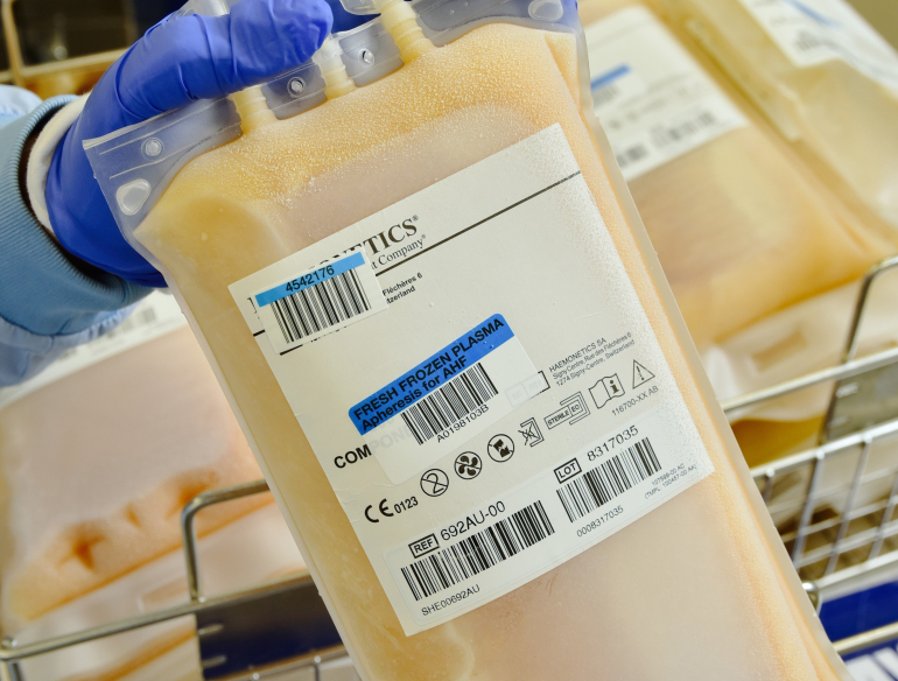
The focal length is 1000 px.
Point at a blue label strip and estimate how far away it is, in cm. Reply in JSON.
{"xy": [430, 374], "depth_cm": 26.5}
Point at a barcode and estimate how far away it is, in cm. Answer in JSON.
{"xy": [478, 552], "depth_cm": 27.1}
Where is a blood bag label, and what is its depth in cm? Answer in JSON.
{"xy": [485, 384], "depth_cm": 26.7}
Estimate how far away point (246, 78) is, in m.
0.28
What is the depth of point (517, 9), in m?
0.28
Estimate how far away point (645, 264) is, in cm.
29.5
